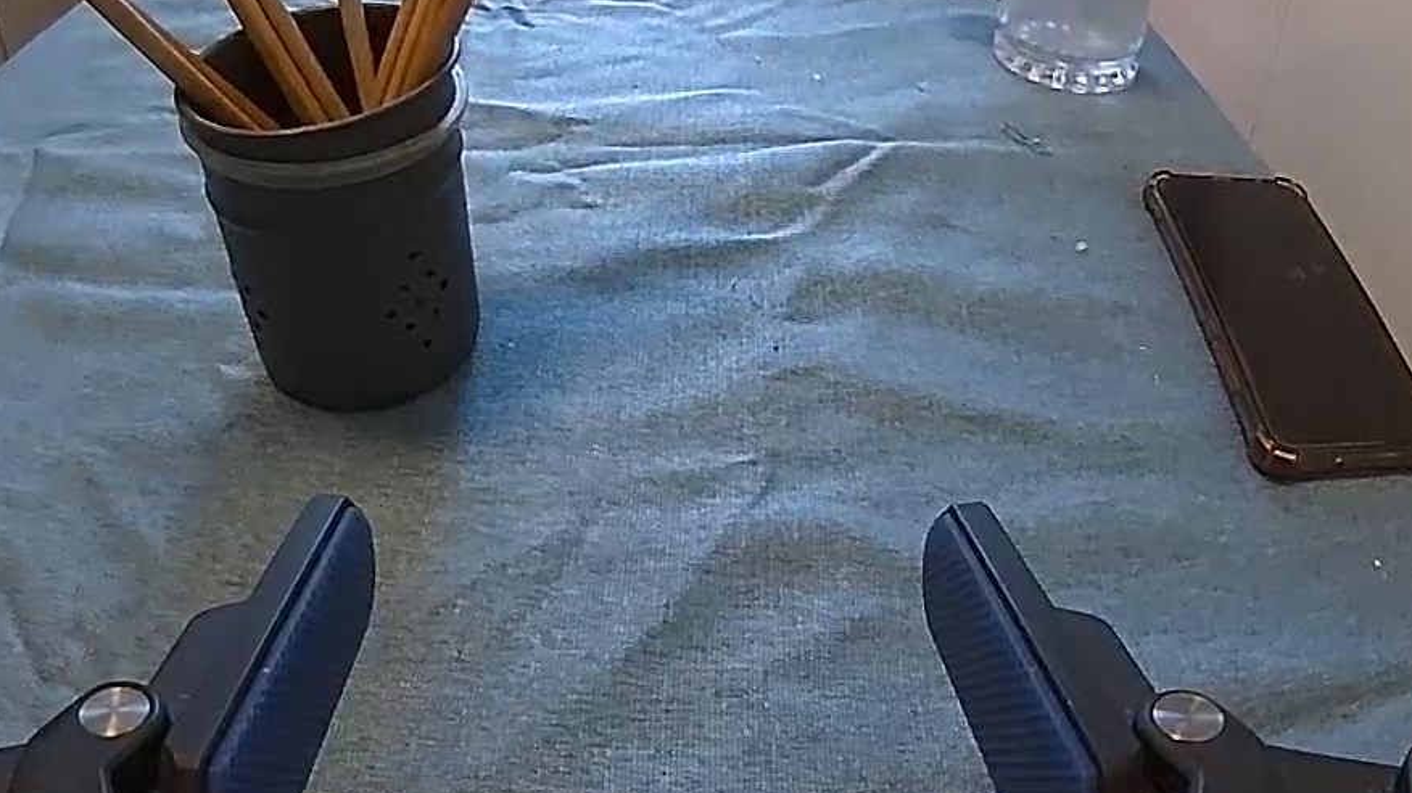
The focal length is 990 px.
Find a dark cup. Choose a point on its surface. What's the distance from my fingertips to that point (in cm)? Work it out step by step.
Where the fingertips would meet: pixel (653, 527), depth ~ 12.9 cm
Dark cup: pixel (345, 221), depth ~ 25.0 cm
Forward = object depth - fingertip depth = 25.0 - 12.9 = 12.1 cm
Right of the fingertips ~ -7.9 cm
Down from the fingertips ~ -4.5 cm
Straight-line distance = sqrt(forward**2 + right**2 + down**2) = sqrt(12.1**2 + (-7.9)**2 + (-4.5)**2) = 15.1 cm
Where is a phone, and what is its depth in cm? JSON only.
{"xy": [1311, 365], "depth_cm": 27.9}
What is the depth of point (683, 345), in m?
0.314
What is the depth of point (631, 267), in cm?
34.6
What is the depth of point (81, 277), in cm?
34.6
